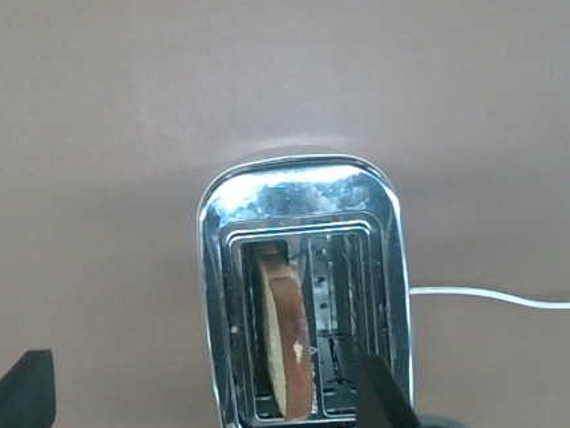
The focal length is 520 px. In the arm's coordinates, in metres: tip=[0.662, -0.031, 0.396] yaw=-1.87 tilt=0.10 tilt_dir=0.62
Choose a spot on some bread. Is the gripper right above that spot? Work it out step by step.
Bread: pixel (287, 332)
Spot straight below the gripper: (251, 242)
Error right in the image ≈ 0.025 m
Error up in the image ≈ -0.051 m
Image right, in the arm's axes = (cos(yaw), sin(yaw)) = (cos(-1.87), sin(-1.87)) = (-0.295, -0.956)
Image up, in the arm's axes = (-sin(yaw), cos(yaw)) = (0.956, -0.295)
Move = error right * image right + error up * image up = 0.025 * (-0.295, -0.956) + (-0.051) * (0.956, -0.295) = (-0.056, -0.009) m
Goal = tip + move = (0.662, -0.031) + (-0.056, -0.009) = (0.606, -0.040) m
Distance to move = sqrt((-0.056)^2 + (-0.009)^2) = 0.057 m
Lined up (within 0.02 m)? 0.057 >= 0.02, so no
